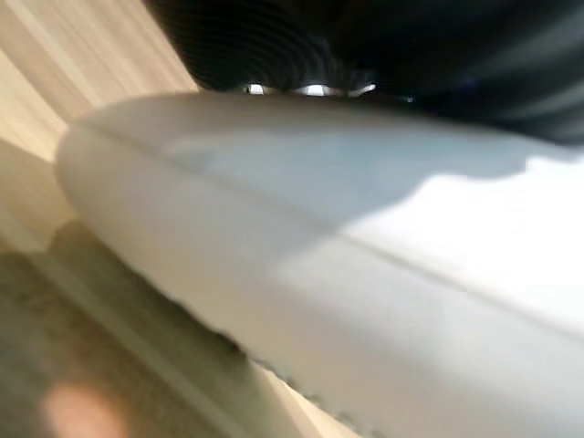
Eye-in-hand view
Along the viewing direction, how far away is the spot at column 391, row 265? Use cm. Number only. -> 6.0
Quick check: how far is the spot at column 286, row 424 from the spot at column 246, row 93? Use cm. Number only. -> 13.9
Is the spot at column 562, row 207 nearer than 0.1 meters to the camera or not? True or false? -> True
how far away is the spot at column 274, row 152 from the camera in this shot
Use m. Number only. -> 0.067
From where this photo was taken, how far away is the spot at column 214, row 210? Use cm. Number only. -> 6.5
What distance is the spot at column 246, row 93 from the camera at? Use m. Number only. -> 0.088
